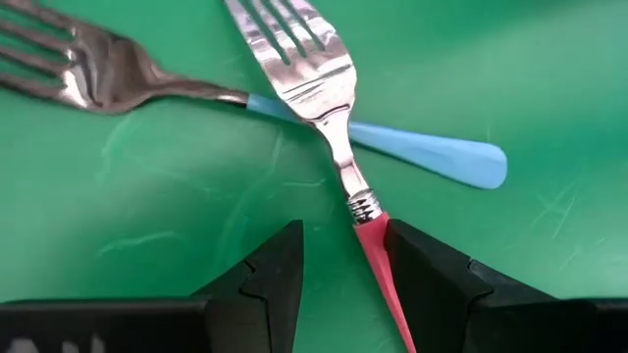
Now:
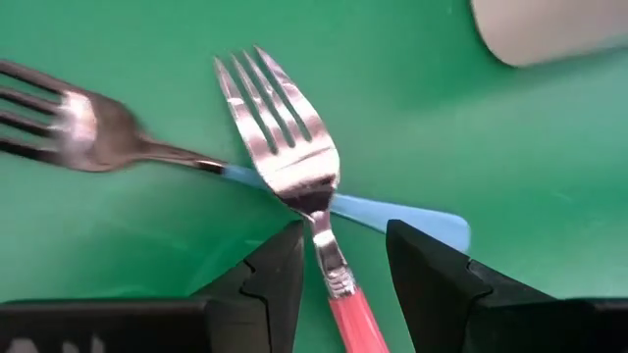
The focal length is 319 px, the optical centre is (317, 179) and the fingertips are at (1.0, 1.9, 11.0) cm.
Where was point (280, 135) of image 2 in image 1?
[296, 56]
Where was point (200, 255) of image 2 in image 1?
[231, 196]
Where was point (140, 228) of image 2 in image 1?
[164, 172]
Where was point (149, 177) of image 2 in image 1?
[168, 116]
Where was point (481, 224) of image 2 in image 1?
[518, 155]
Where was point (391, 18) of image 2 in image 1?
out of view
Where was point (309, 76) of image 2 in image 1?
out of view
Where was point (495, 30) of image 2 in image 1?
out of view
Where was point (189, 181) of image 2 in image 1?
[211, 117]
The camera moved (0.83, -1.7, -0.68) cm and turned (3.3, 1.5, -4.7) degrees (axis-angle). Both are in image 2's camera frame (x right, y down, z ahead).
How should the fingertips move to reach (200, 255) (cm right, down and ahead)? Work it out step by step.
Same point in image 1: (231, 196)
Lens distortion: small
With the camera's turn undone = (231, 196) rotated by (-3.3, -1.5, 4.7) degrees = (220, 207)
Shift in y = 207 - 255 = -48 px
Pixels from centre = 207 - 179 = 28 px
Depth = (focal length * move down - pixels from centre * move ahead) / shift = (319 * (-1.7) - 28 * (-0.68)) / (-48) = (-542.3 - (-19.04)) / (-48) = -523.26 / (-48) = 10.9 cm
Right of the camera = (x - centre x) * depth / focal length = (200 - 317) * 10.9 / 319 = -4.0 cm
Down from the camera = (y - centre y) * depth / focal length = (255 - 179) * 10.9 / 319 = 2.6 cm
From the fingertips = (right, down, depth) - fingertips = (-4.0, 2.6, 10.9) - (1.0, 1.9, 11.0) = (-5.0, 0.7, -0.1) cm
Between the fingers? no
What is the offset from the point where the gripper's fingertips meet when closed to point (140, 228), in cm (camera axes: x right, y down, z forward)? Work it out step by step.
Same point in image 1: (164, 172)
Lens distortion: small
With the camera's turn undone = (164, 172) rotated by (-3.3, -1.5, 4.7) degrees = (154, 177)
Shift in y = 177 - 228 = -51 px
Pixels from centre = 177 - 179 = -2 px
Depth = (focal length * move down - pixels from centre * move ahead) / shift = (319 * (-1.7) - (-2) * (-0.68)) / (-51) = (-542.3 - 1.36) / (-51) = -543.66 / (-51) = 10.7 cm
Right of the camera = (x - centre x) * depth / focal length = (140 - 317) * 10.7 / 319 = -5.9 cm
Down from the camera = (y - centre y) * depth / focal length = (228 - 179) * 10.7 / 319 = 1.6 cm
From the fingertips = (right, down, depth) - fingertips = (-5.9, 1.6, 10.7) - (1.0, 1.9, 11.0) = (-6.9, -0.3, -0.3) cm
Between the fingers? no
